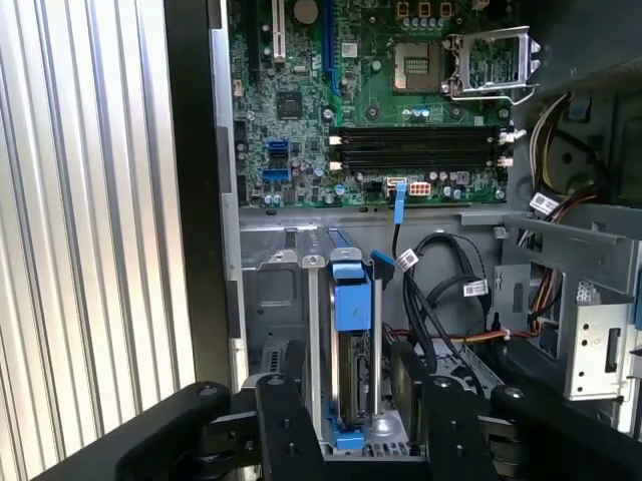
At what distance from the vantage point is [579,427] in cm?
9.2

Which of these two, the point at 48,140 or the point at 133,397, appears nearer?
the point at 48,140

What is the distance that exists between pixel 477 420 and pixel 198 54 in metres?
0.182

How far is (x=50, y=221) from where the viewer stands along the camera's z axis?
356 millimetres

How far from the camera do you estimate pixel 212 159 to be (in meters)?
0.189

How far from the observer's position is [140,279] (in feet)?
1.215

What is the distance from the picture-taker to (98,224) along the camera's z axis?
14.17 inches

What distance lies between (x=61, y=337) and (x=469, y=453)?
16.12 inches

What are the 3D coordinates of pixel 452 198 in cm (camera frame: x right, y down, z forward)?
(11.9, -4.2, 35.8)

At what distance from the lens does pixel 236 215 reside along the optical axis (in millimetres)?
200

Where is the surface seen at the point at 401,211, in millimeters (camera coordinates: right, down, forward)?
(69, -29, 340)

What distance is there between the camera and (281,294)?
1.241 feet

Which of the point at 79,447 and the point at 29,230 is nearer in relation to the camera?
the point at 29,230

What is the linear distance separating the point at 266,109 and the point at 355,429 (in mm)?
256

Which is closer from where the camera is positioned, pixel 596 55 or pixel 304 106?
pixel 596 55

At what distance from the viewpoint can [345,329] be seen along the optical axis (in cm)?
22.6

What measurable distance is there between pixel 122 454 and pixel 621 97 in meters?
0.467

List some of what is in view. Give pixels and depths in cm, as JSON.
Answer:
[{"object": "disk", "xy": [351, 342], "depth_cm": 23.3}]
